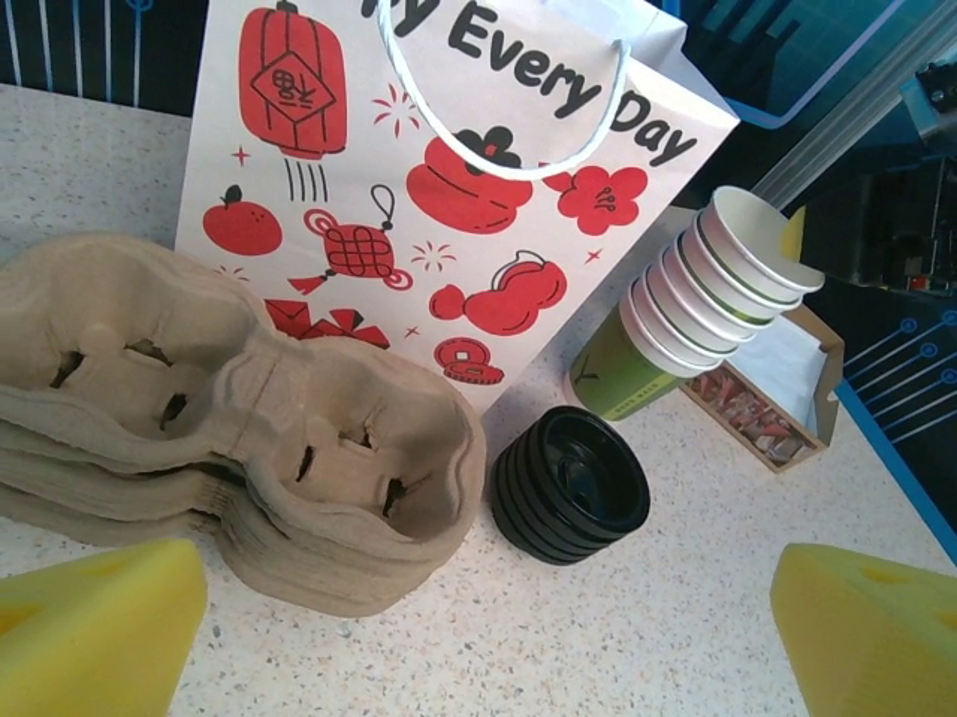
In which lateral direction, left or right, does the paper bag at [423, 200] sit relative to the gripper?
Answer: My answer: left.
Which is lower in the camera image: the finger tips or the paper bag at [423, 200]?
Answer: The finger tips are lower in the camera image.
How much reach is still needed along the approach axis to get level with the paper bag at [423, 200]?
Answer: Around 210 mm forward.
